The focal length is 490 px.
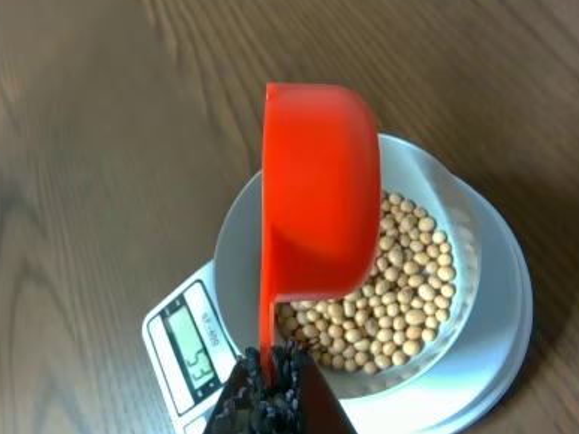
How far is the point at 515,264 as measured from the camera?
8.84 inches

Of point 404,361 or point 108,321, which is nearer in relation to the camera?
point 404,361

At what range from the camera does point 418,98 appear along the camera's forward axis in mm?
315

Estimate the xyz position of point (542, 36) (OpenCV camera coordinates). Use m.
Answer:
(0.149, -0.106, 0.296)

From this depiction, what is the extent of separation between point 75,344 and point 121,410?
0.234ft

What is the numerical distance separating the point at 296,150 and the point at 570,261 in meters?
0.20

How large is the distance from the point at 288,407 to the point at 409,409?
16.6cm

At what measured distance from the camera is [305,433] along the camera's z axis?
0.210ft

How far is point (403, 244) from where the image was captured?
0.24 metres

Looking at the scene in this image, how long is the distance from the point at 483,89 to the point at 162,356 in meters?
0.26

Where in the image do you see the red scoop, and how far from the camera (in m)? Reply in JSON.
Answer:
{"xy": [314, 183], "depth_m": 0.112}

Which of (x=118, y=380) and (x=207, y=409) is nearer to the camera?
(x=207, y=409)

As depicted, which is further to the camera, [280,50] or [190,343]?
[280,50]

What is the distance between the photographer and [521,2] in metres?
0.31

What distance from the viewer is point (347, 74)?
343mm

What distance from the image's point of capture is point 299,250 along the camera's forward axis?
111 millimetres

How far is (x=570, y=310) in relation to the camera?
243mm

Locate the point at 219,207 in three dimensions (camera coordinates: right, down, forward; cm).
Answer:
(-5.2, -0.7, 35.2)
